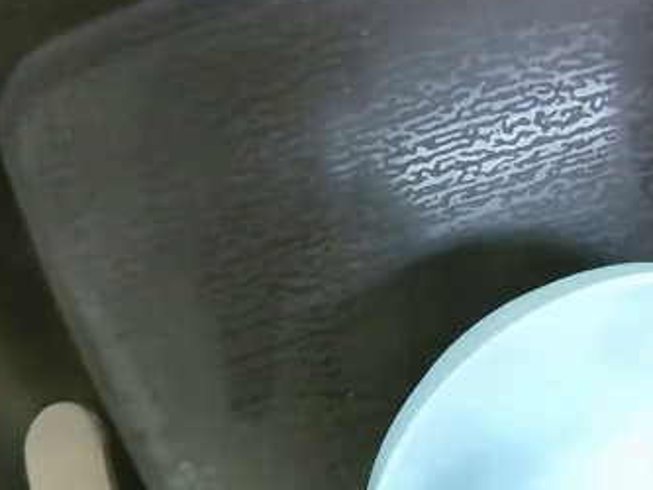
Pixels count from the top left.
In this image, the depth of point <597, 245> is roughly 0.173 m.
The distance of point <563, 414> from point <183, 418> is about 0.095 m.
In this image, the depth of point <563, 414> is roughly 0.167 m.
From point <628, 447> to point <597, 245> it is 0.054 m.
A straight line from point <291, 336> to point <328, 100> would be 0.056 m long.
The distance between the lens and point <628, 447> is 0.170 m.
